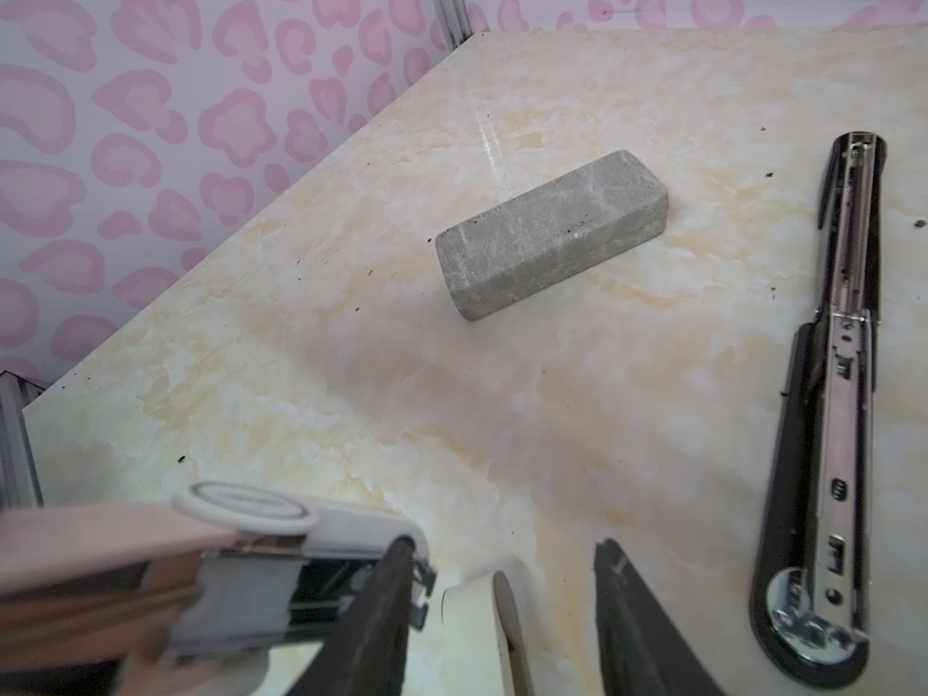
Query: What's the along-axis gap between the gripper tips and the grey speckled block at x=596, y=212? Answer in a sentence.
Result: In the gripper's forward direction, the gap from the tips to the grey speckled block at x=596, y=212 measures 22.3 centimeters.
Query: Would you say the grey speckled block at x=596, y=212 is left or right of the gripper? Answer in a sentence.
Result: Horizontally, the grey speckled block at x=596, y=212 is offset from the gripper to the right.
